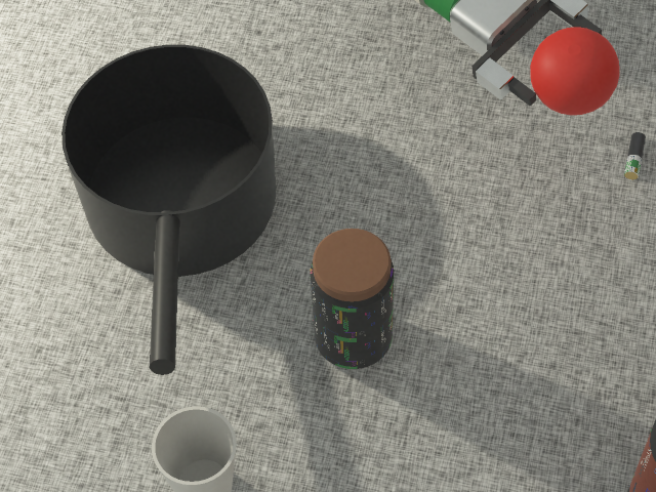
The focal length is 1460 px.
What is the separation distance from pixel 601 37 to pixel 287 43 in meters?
0.386

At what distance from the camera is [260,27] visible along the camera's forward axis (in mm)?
1592

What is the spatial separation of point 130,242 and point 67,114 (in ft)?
0.450

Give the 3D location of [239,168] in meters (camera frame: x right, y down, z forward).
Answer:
(-0.090, -0.079, 1.489)

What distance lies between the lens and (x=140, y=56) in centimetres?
143.6

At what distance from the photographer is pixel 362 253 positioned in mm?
1271

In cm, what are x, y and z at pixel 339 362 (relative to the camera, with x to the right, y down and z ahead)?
(1.1, 10.8, 135.7)

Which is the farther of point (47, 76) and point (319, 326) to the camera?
point (47, 76)

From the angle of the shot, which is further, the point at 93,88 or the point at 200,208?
the point at 93,88

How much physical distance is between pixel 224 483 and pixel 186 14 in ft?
1.898

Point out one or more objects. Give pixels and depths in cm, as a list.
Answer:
- pot [172, 160]: 149.7 cm
- battery [634, 156]: 147.2 cm
- jar [353, 298]: 125.7 cm
- cup [196, 450]: 130.8 cm

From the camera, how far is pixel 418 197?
1470mm

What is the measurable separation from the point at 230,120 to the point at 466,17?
0.282 m

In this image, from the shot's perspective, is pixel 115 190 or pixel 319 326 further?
pixel 115 190

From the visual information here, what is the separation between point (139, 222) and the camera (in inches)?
52.98

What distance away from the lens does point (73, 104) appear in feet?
4.595

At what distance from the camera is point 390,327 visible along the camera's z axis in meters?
1.341

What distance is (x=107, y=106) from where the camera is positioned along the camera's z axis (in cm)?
146.1
